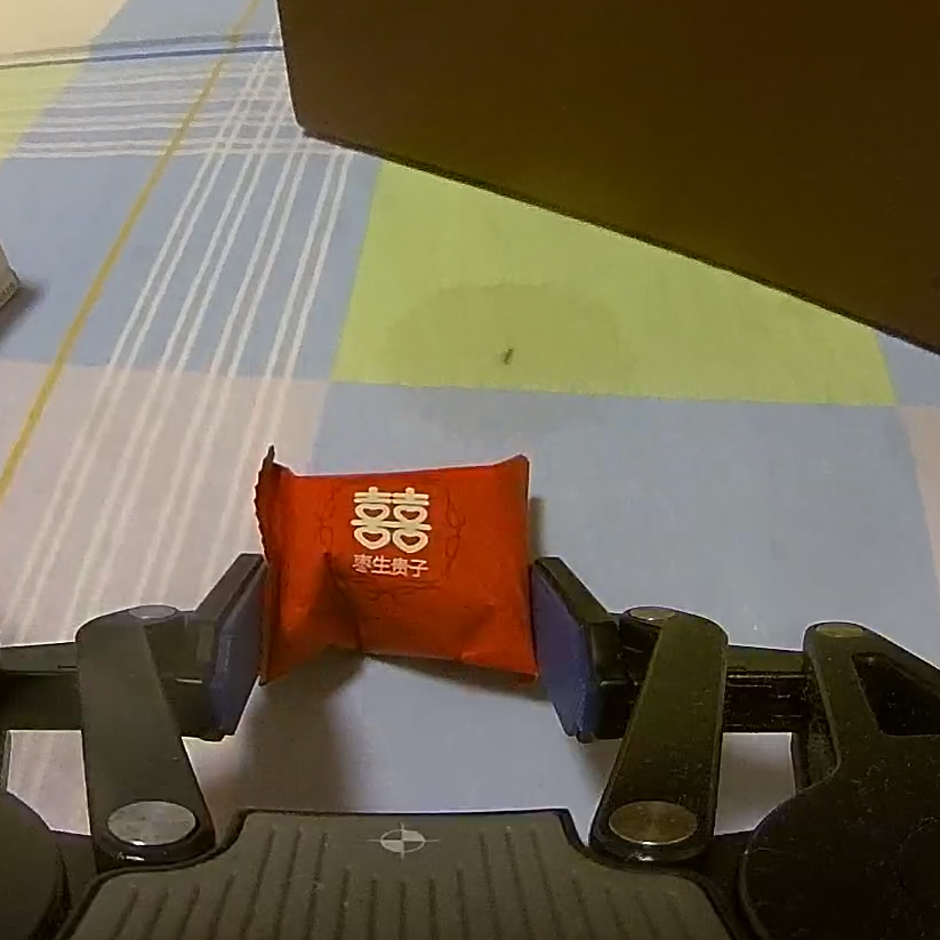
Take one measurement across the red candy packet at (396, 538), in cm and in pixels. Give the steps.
True size ≈ 3.2 cm
Endpoints: (395, 657), (397, 472)
Apparent size = sqrt((397 - 395)^2 + (657 - 472)^2) = 185 px
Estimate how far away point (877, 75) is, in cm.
16.7
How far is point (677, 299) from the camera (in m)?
0.227
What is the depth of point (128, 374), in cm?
21.9
